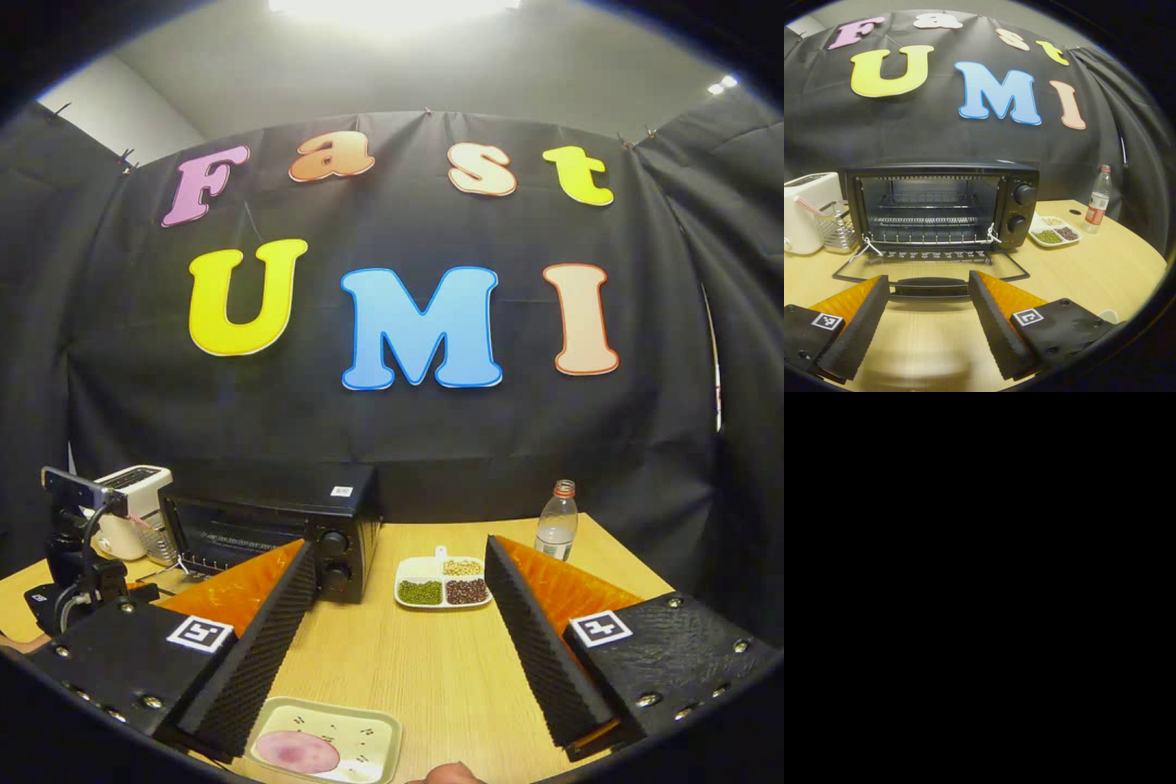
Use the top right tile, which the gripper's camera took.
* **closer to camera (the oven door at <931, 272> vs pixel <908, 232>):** the oven door at <931, 272>
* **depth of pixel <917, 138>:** 54.4 cm
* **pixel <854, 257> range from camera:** 27.2 cm
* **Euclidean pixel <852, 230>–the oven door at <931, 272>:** 20.9 cm
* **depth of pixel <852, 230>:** 30.4 cm
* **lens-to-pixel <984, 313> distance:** 9.3 cm
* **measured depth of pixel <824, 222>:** 26.0 cm
